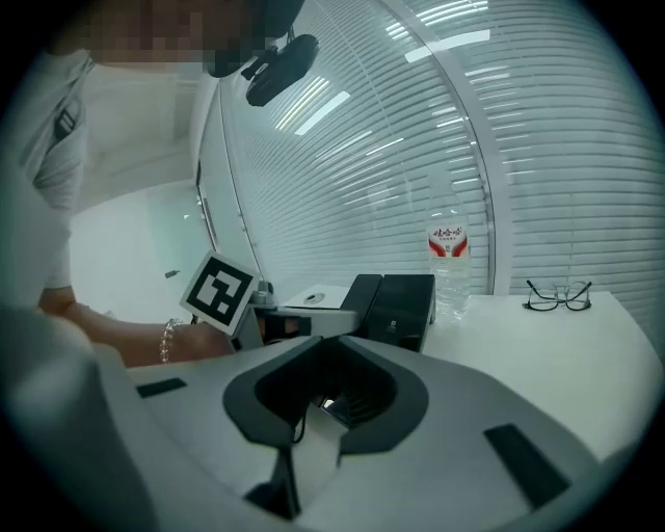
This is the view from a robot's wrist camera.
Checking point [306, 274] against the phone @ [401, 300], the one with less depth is the phone @ [401, 300].
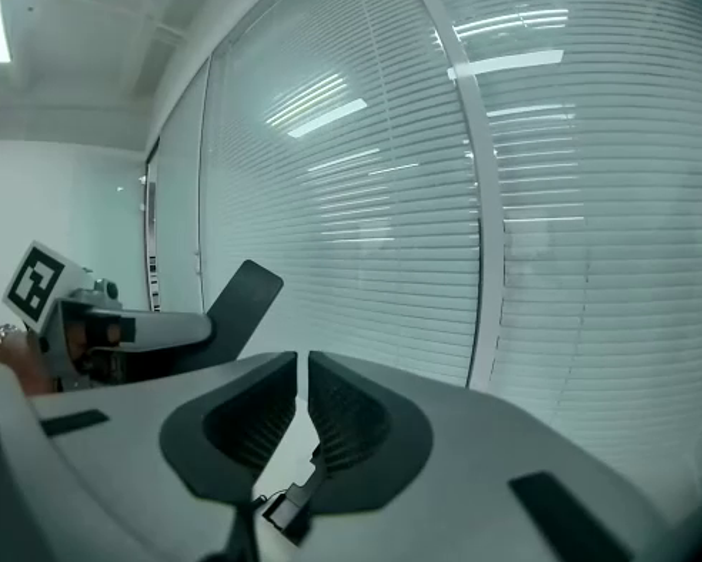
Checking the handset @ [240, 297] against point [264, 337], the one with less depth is the handset @ [240, 297].
